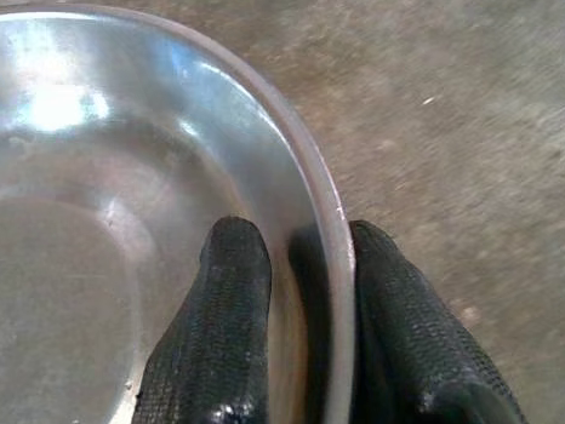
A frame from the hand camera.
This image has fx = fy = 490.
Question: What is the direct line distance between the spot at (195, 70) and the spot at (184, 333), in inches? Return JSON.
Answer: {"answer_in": 2.9}

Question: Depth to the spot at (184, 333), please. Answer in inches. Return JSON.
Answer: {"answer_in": 2.6}

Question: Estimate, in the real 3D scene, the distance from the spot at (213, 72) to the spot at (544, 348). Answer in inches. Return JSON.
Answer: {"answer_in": 3.5}

